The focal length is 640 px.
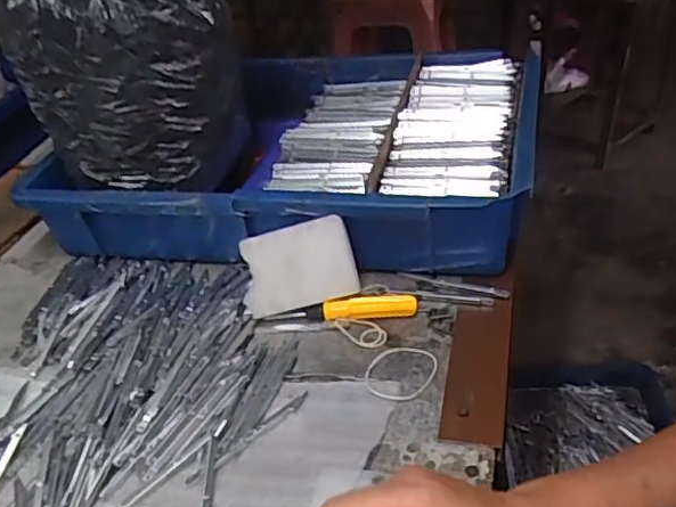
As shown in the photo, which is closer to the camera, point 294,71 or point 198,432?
point 198,432

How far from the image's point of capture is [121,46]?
0.480 metres

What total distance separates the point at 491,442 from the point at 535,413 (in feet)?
2.463

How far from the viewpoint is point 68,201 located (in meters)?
0.518

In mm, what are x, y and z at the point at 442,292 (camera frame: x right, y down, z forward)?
(79, 30, 480)

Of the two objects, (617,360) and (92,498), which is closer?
(92,498)

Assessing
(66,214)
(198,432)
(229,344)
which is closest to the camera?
(198,432)

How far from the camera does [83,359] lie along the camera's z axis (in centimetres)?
46.1

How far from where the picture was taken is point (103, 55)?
482mm

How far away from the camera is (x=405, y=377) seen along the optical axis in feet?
1.382

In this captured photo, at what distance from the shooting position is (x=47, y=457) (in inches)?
15.35

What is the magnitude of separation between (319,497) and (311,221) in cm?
20.0

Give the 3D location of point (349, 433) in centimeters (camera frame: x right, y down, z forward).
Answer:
(0.7, 11.1, 38.3)

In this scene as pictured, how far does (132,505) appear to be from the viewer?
0.364 metres

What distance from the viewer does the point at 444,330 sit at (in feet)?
1.481

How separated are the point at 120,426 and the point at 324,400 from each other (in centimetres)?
13.0

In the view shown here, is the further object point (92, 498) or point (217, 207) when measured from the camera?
point (217, 207)

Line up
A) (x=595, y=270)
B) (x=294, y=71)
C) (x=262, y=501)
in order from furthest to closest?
(x=595, y=270)
(x=294, y=71)
(x=262, y=501)

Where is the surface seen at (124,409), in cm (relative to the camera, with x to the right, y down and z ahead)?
(-13.7, 10.1, 40.3)

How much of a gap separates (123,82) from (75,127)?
0.059 m

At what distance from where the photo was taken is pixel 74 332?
1.628ft

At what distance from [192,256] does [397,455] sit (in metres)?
0.264

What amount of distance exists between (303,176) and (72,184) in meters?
0.201
